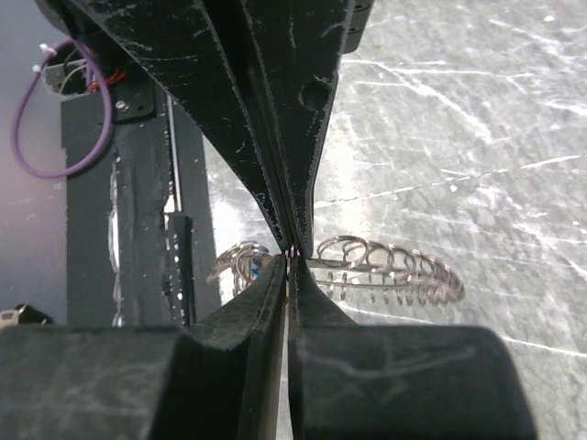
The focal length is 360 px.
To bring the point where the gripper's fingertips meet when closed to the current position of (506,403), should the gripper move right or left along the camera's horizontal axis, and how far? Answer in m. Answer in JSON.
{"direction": "right", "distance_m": 0.023}

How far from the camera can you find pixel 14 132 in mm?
424

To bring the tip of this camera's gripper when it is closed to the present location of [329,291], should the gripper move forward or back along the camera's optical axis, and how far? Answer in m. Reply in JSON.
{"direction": "forward", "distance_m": 0.197}

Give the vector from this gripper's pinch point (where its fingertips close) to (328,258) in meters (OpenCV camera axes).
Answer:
(0.034, 0.022, 0.210)

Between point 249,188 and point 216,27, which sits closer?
point 216,27

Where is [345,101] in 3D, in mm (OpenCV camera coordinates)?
(52, -134, 414)

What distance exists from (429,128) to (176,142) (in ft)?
0.937

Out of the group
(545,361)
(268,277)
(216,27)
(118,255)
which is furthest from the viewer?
(118,255)

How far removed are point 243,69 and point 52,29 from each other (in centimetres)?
54.1

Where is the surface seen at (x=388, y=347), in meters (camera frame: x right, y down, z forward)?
(0.008, 0.012, 0.033)

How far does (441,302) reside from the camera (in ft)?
1.118

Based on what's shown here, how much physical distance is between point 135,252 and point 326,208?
20.3cm

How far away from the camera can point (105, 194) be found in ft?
1.289

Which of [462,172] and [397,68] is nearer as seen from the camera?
[462,172]

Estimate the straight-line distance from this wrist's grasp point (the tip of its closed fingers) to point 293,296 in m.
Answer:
0.051

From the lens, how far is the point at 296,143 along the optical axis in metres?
0.104

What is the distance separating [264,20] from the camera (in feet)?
0.228

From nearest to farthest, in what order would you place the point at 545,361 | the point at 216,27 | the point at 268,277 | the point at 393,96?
the point at 216,27, the point at 268,277, the point at 545,361, the point at 393,96

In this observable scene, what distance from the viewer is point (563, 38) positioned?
0.421 meters

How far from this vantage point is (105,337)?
0.110 ft

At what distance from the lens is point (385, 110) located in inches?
16.02

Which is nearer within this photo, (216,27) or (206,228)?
(216,27)

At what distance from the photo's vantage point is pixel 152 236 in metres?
0.378

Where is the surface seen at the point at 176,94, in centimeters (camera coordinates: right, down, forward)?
(-2.9, -2.9, 8.5)

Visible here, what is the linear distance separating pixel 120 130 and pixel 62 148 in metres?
0.069

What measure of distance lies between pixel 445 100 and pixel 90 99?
418 millimetres

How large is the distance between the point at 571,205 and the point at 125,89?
1.668ft
